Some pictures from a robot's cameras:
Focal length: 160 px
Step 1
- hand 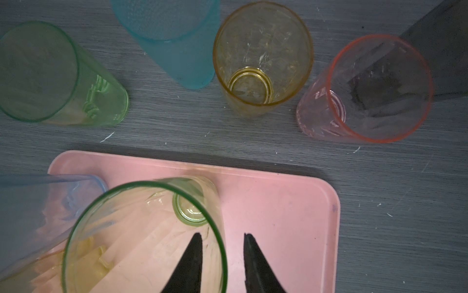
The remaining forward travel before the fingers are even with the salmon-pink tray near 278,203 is 101 millimetres.
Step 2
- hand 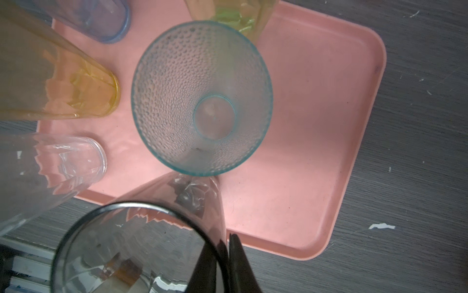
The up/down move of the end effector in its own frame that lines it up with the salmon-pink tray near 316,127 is 17 millimetres up.
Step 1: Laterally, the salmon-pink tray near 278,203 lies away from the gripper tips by 74 millimetres to the right.
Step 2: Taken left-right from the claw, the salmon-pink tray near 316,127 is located 118 millimetres to the right.
